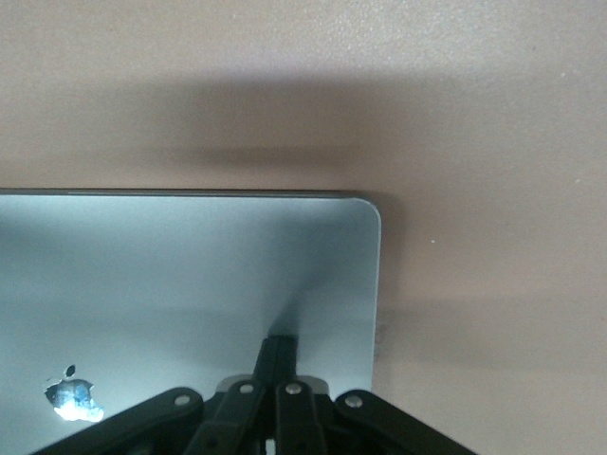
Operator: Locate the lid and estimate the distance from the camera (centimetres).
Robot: [190, 264], 15.2 centimeters
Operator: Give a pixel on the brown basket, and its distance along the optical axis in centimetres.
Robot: Not in the image
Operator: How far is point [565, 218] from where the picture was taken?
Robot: 13.5 centimeters
